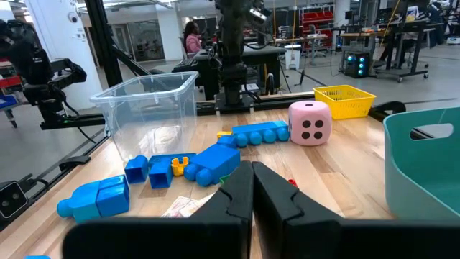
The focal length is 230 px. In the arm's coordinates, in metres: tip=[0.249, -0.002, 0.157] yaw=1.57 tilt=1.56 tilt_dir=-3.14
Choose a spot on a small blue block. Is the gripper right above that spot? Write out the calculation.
Small blue block: at (227, 140)
Going straight down, the gripper lands: below the picture
Gap right in the picture ≈ -0.029 m
Gap up in the picture ≈ 0.355 m
Picture right, in the arm's axes = (cos(yaw), sin(yaw)) = (cos(1.57), sin(1.57)) = (0.001, 1.000)
Picture up, in the arm's axes = (-sin(yaw), cos(yaw)) = (-1.000, 0.001)
Move = gap right × picture right + gap up × picture up = -0.029 × (0.001, 1.000) + 0.355 × (-1.000, 0.001) = (-0.355, -0.029) m
New position = tip + move = (0.249, -0.002) + (-0.355, -0.029) = (-0.106, -0.031) m
Distance to move = √((-0.355)² + (-0.029)²) = 0.356 m
Lined up (within 0.02 m)? 0.356 ≥ 0.02, so no
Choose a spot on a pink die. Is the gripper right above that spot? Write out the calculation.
Pink die: at (310, 119)
Going straight down, the gripper lands: below the picture
Gap right in the picture ≈ 0.144 m
Gap up in the picture ≈ 0.357 m
Picture right, in the arm's axes = (cos(yaw), sin(yaw)) = (cos(1.57), sin(1.57)) = (0.001, 1.000)
Picture up, in the arm's axes = (-sin(yaw), cos(yaw)) = (-1.000, 0.001)
Move = gap right × picture right + gap up × picture up = 0.144 × (0.001, 1.000) + 0.357 × (-1.000, 0.001) = (-0.357, 0.144) m
New position = tip + move = (0.249, -0.002) + (-0.357, 0.144) = (-0.108, 0.142) m
Distance to move = √((-0.357)² + 0.144²) = 0.385 m
Lined up (within 0.02 m)? 0.385 ≥ 0.02, so no
